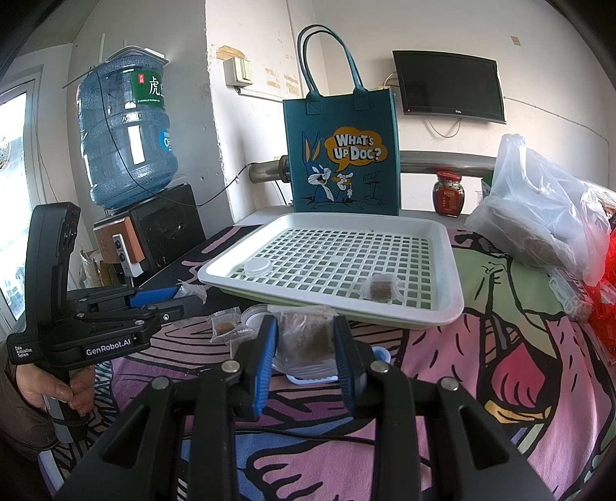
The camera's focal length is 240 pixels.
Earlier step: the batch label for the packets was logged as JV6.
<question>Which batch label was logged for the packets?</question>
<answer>The batch label logged was JV6.</answer>
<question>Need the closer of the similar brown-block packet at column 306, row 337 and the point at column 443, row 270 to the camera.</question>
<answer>The similar brown-block packet.</answer>
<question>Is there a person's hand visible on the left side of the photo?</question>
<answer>Yes, a hand is gripping the handle of a black device there.</answer>
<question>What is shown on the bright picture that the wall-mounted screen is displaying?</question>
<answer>The wall-mounted screen is not displaying a bright picture; it is dark.</answer>
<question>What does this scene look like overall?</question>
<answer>It is an indoor room with a table under a colourful patterned cloth, holding a basket, small clear packets and bags. A water dispenser bottle stands to the left and a screen hangs on the back wall. Dark gripper jaws reach in from the bottom, and a hand holds another device at the left.</answer>
